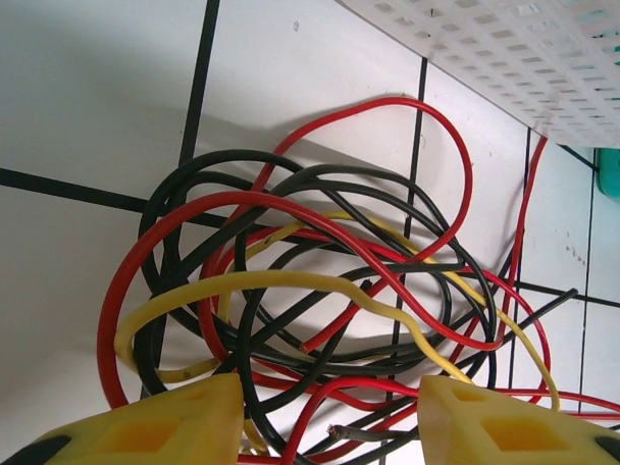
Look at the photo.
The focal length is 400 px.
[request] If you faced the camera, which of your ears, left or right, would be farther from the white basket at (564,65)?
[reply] right
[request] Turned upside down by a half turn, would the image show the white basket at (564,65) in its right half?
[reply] no
